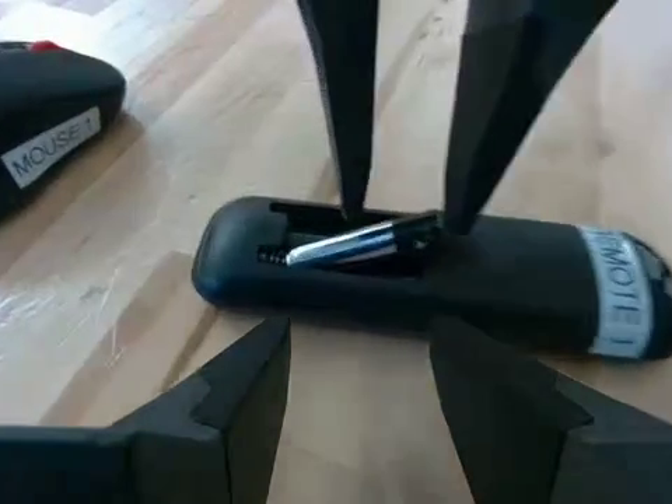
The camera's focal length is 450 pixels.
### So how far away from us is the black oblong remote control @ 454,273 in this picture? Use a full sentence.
Along the camera's viewing axis, the black oblong remote control @ 454,273 is 12.8 cm out.

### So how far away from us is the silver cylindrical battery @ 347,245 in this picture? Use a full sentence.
Along the camera's viewing axis, the silver cylindrical battery @ 347,245 is 12.6 cm out.

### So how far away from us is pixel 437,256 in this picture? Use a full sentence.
Along the camera's viewing axis, pixel 437,256 is 13.0 cm out.

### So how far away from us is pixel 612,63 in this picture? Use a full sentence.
Along the camera's viewing axis, pixel 612,63 is 23.5 cm out.

